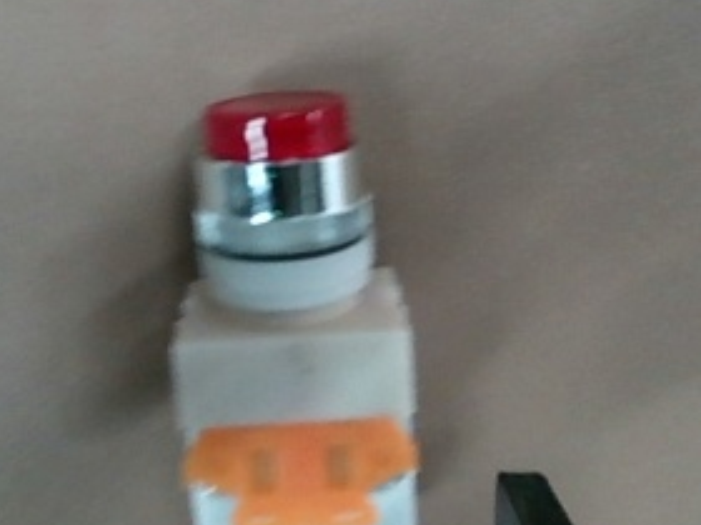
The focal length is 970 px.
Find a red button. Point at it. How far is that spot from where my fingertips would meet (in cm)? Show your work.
Where the fingertips would meet: pixel (214, 499), depth ≈ 16.4 cm
Red button: pixel (299, 123), depth ≈ 14.8 cm
Forward = object depth − fingertip depth = 14.8 − 16.4 = -1.6 cm
Right of the fingertips ≈ 1.4 cm
Down from the fingertips ≈ -6.4 cm
Straight-line distance = √(forward² + right² + down²) = √((-1.6)² + 1.4² + (-6.4)²) = 6.7 cm
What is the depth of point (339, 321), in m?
0.154
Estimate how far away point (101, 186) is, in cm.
16.7
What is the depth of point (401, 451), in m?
0.151
